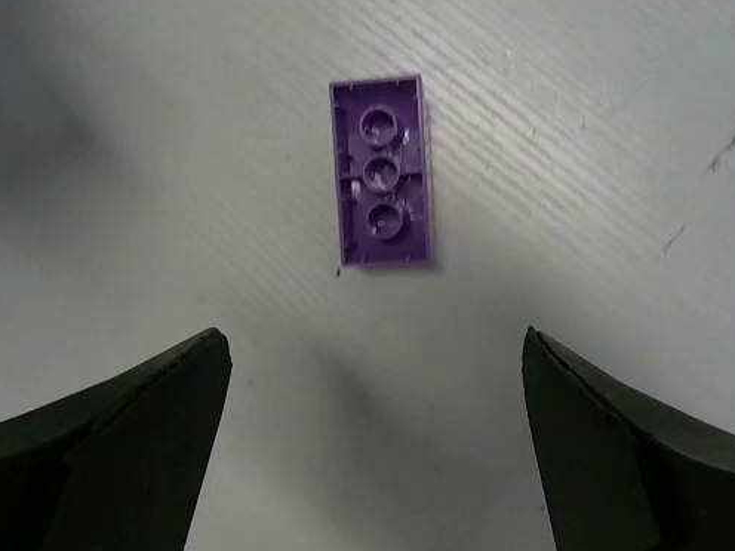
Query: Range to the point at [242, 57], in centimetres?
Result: 22.7 centimetres
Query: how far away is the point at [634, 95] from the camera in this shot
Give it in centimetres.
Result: 20.0 centimetres
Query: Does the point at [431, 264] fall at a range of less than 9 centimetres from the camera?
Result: No
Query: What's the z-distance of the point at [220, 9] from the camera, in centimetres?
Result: 22.7 centimetres
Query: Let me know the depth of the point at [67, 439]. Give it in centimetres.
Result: 8.2 centimetres
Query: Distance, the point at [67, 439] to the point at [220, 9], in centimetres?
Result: 19.3 centimetres
